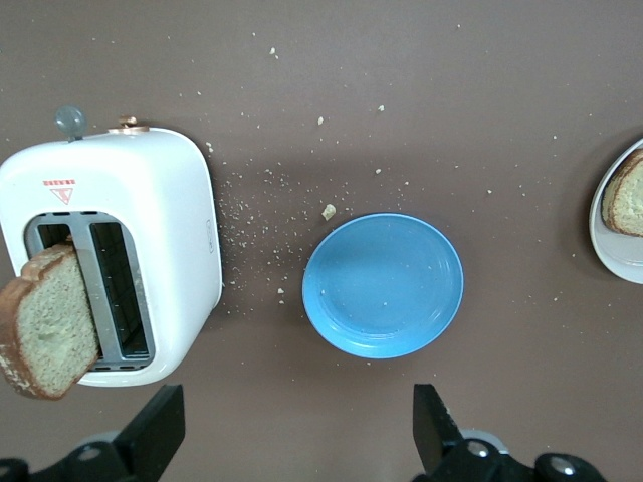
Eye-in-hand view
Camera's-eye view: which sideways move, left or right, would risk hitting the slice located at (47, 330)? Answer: Left.
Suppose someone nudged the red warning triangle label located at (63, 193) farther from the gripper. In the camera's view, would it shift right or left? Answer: Left.
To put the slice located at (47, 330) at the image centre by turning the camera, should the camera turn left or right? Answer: Left.
